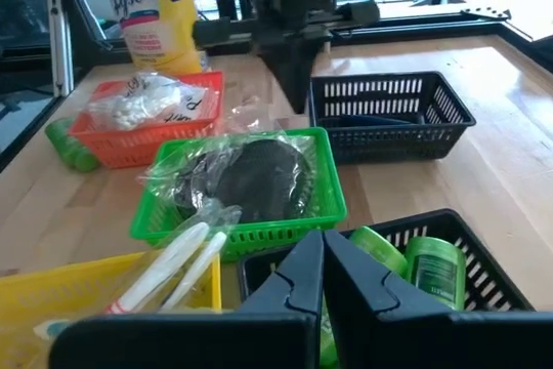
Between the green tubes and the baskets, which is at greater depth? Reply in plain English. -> Of the green tubes and the baskets, the one sitting further away is the baskets.
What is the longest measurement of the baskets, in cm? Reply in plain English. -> The length of the baskets is about 17.7 cm.
